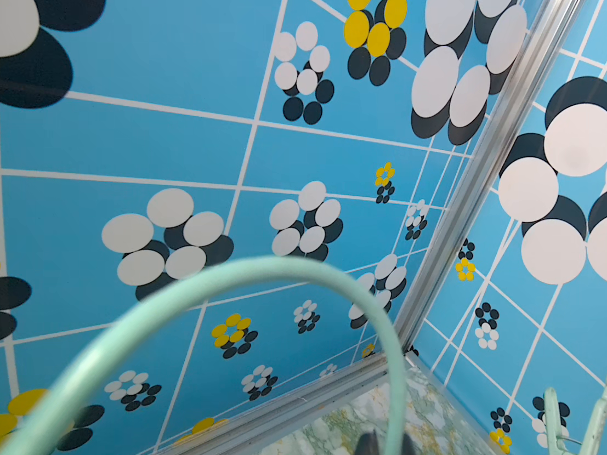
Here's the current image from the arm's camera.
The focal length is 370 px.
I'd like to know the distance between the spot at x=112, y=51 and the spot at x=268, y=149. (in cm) approximately 13.3 centimeters
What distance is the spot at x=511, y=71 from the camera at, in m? approximately 0.488 meters
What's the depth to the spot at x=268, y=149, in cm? approximately 36.1 centimeters
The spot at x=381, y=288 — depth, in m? approximately 0.603 meters
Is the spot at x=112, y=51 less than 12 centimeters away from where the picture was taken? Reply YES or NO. NO
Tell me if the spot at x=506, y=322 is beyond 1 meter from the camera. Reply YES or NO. NO
